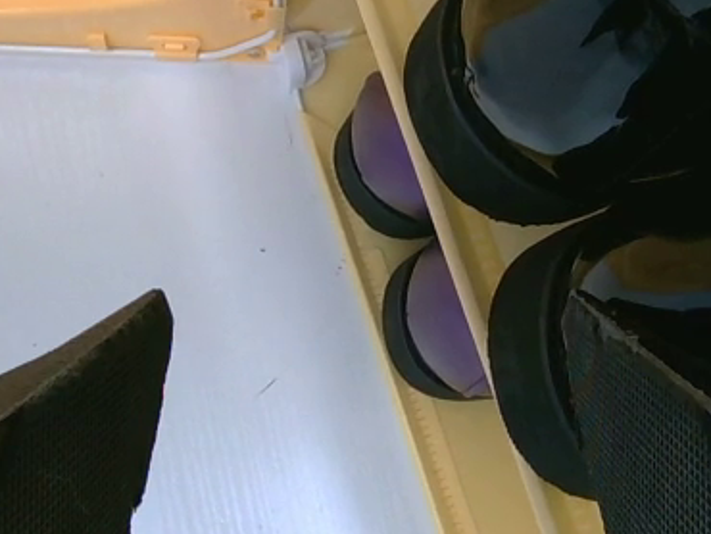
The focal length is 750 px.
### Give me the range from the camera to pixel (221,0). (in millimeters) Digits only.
310

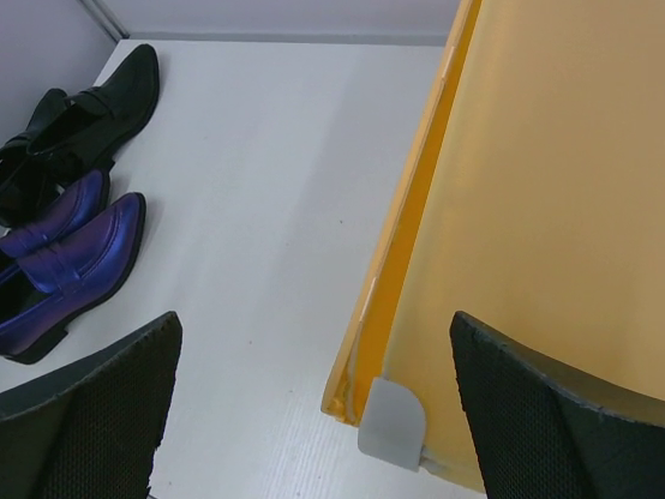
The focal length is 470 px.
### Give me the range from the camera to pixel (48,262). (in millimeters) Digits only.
627

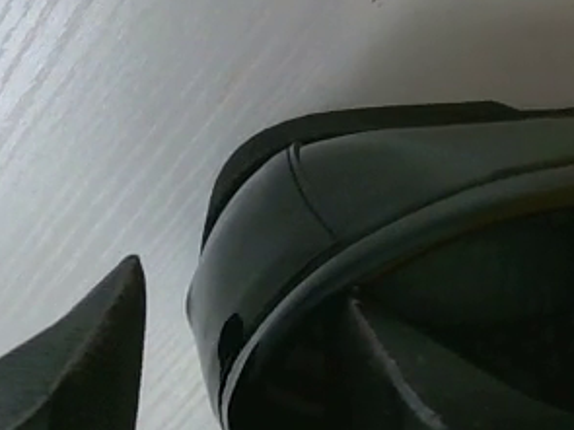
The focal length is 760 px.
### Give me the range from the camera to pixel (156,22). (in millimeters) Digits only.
201

